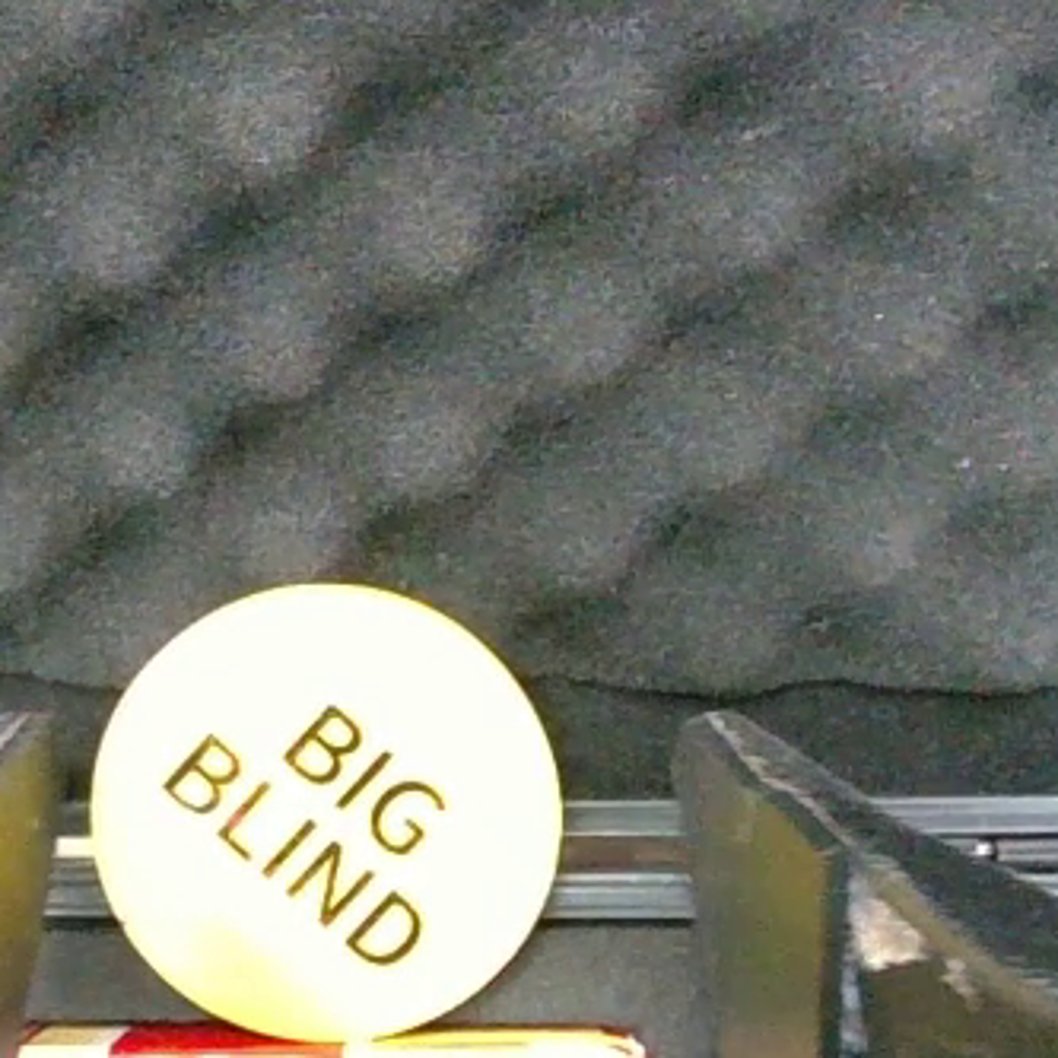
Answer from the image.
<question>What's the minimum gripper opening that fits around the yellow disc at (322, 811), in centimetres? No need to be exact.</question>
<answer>5 centimetres</answer>
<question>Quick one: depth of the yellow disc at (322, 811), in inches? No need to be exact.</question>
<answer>6 inches</answer>
